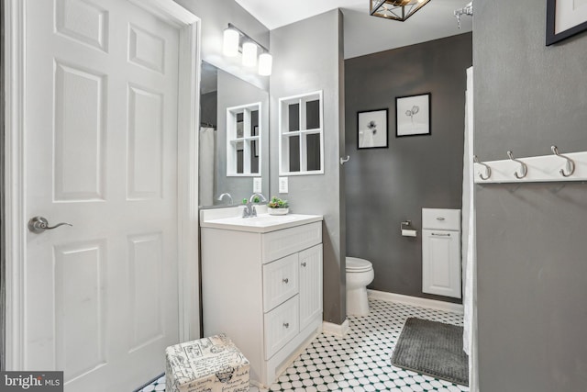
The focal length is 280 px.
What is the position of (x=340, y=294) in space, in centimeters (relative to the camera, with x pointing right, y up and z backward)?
(36, -75, -213)

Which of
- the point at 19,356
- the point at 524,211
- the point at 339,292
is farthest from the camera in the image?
the point at 339,292

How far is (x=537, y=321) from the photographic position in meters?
0.85

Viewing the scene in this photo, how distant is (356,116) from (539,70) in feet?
6.88

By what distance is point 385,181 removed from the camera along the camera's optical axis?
2.75 metres

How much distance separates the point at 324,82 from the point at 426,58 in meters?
1.11

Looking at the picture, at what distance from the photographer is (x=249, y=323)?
1534 mm

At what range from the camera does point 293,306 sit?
1.75m

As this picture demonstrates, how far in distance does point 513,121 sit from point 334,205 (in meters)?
1.32

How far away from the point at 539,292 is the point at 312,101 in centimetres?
195

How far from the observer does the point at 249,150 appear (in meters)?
2.21

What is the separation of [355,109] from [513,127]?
2.08 metres

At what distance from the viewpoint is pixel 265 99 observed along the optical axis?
7.76 feet

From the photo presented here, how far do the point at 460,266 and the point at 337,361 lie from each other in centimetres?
143

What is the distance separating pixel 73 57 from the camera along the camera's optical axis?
1226 mm

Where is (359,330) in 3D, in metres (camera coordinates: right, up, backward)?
(0.51, -1.05, -2.17)

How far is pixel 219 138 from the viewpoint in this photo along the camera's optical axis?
195 centimetres

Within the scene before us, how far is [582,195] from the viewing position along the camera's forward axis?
0.74m

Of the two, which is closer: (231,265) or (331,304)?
(231,265)

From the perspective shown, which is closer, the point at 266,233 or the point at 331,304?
the point at 266,233

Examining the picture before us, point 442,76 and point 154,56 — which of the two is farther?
point 442,76

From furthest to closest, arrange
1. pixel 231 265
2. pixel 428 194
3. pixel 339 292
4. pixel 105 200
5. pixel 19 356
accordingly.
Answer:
pixel 428 194
pixel 339 292
pixel 231 265
pixel 105 200
pixel 19 356

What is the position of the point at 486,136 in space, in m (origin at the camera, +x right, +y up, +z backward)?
(0.71, 0.22, -1.03)
